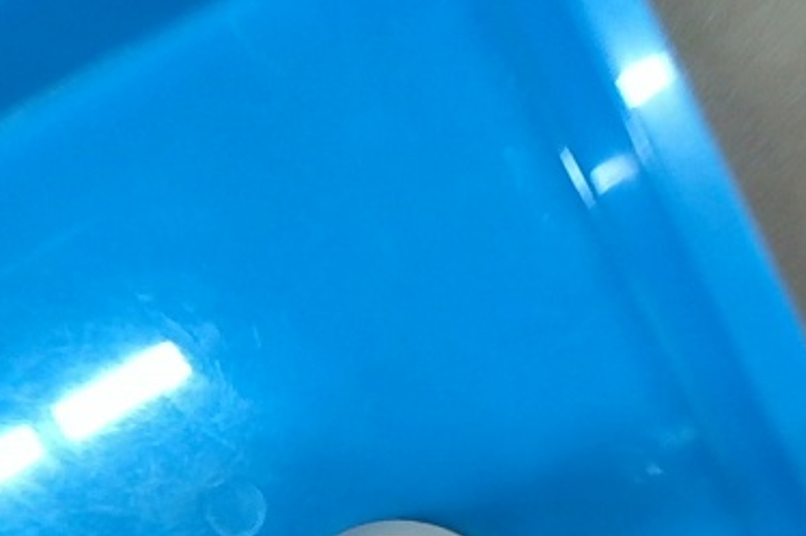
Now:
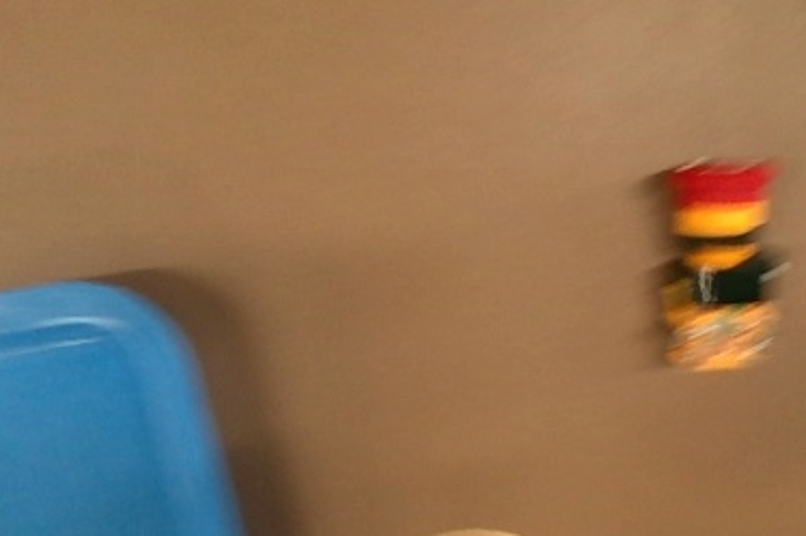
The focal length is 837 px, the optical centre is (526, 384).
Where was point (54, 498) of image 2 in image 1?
[403, 225]
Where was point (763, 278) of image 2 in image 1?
out of view
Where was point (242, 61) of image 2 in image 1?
out of view
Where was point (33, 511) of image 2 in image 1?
[376, 258]
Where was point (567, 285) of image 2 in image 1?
out of view
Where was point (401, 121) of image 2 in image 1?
out of view
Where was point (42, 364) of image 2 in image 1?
out of view
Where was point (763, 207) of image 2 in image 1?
out of view
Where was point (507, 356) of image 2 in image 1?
out of view
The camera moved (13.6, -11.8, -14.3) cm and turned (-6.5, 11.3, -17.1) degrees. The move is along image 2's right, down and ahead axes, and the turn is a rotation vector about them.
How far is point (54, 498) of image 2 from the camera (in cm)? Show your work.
In image 1: (403, 225)
Lens distortion: small
Corrected for the turn = (403, 225) rotated by (6.5, -11.3, 17.1) degrees = (295, 58)
Disparity in y = 58 − 498 = -440 px
Pixels from centre = 58 − 384 = -326 px
Depth = (focal length × move down − pixels from centre × move ahead) ÷ disparity = (837 × (-11.8) − (-326) × (-14.3)) ÷ (-440) = (-9876.6 − 4661.8) ÷ (-440) = -14538.4 ÷ (-440) = 33.0 cm
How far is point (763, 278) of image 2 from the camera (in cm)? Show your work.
In image 1: out of view, so can't triangulate
Depth ≈ 32.0 cm
